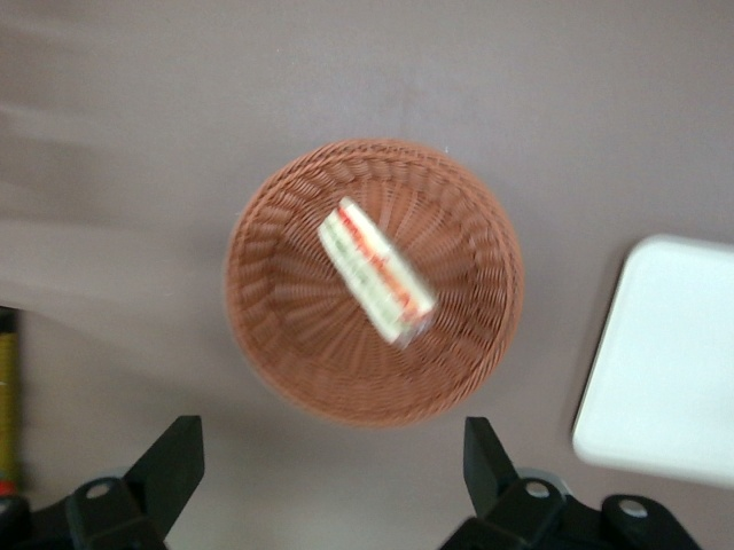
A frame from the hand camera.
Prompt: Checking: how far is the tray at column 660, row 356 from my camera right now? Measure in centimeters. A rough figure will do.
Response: 50 cm

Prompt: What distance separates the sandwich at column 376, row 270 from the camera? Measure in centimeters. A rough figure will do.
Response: 39 cm

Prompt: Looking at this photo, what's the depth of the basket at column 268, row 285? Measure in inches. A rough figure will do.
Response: 19 in

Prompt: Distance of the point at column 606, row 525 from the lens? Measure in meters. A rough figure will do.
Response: 0.10 m

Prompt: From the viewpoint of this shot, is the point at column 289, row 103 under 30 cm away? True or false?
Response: false

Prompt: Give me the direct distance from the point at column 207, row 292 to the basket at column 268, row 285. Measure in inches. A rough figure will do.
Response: 3 in

